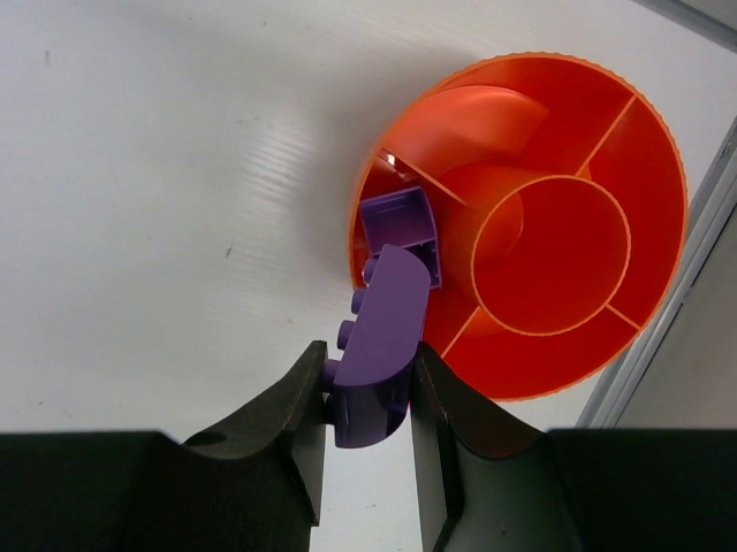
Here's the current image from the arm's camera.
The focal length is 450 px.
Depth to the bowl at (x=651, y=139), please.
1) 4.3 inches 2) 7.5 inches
2) 7.5 inches
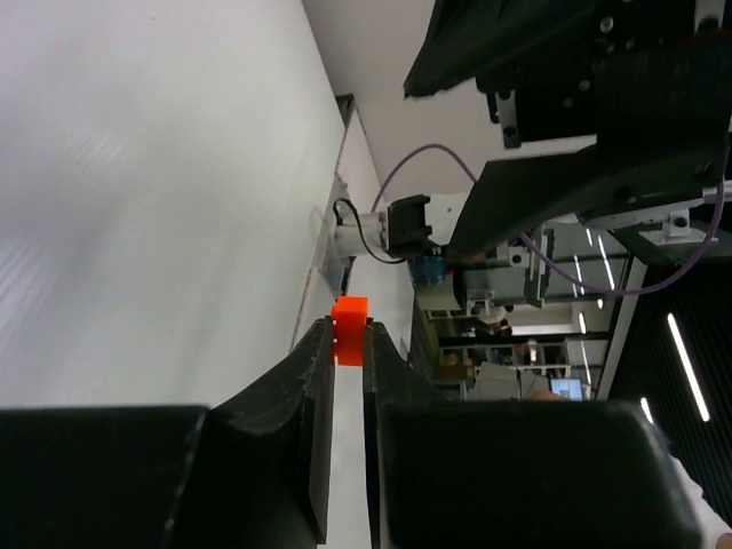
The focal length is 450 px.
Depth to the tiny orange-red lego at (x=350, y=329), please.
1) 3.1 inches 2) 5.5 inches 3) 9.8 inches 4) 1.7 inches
2) 5.5 inches
